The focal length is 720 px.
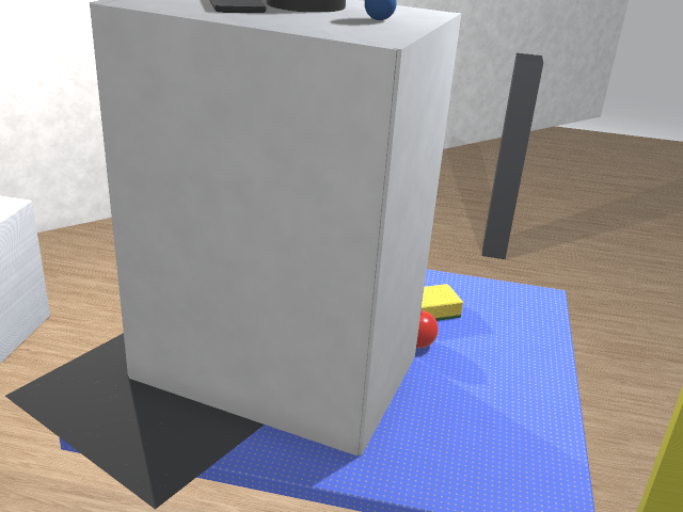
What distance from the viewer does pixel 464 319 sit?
1466 millimetres

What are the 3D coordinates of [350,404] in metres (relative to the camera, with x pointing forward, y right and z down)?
(1.069, 0.014, 0.222)

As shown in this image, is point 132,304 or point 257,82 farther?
point 132,304

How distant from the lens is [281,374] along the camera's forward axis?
109.8 centimetres

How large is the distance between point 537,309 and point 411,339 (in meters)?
0.382

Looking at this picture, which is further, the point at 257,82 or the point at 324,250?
the point at 324,250

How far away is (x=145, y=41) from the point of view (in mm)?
934

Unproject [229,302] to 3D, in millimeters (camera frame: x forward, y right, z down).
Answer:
(1074, -167, 69)

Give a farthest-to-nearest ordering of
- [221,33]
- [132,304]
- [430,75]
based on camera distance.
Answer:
[132,304], [430,75], [221,33]

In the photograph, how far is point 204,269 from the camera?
1065 mm

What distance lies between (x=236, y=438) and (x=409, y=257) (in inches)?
15.45

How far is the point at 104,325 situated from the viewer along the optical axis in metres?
2.803

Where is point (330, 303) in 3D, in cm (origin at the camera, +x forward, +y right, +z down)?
(100.3, -1.6, 6.6)

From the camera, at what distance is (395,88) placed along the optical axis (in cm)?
83.5

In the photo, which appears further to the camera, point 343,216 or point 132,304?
point 132,304

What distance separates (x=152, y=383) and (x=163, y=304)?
0.570 feet

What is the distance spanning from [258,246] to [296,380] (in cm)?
22.3

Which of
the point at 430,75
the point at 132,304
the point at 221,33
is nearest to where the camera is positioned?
the point at 221,33

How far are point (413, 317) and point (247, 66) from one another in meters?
0.543

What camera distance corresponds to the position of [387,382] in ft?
3.831

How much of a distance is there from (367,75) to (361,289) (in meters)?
0.290

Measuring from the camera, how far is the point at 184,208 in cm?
103.0

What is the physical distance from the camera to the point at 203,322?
111.3 centimetres
